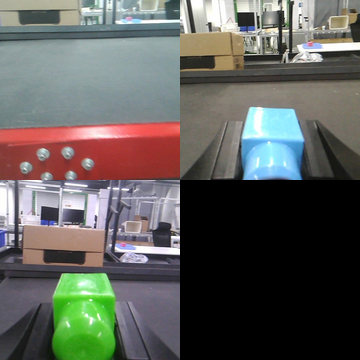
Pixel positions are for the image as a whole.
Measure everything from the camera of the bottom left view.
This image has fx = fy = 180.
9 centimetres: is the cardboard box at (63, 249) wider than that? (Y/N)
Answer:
Y
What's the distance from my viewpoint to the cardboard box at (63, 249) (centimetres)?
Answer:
100.3
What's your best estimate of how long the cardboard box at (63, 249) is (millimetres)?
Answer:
434
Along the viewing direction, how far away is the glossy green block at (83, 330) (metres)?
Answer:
0.080
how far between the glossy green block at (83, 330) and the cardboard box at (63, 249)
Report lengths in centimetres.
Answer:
93.3
